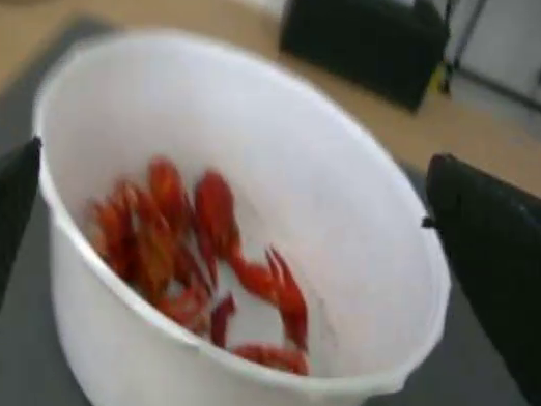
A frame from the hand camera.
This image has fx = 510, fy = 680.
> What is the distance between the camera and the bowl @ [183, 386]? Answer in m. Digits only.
0.211
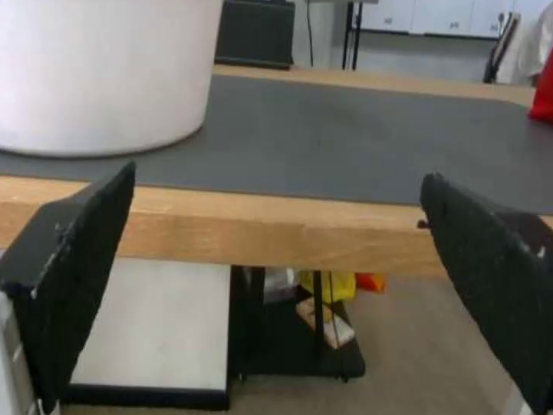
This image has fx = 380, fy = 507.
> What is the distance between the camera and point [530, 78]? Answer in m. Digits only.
1.990
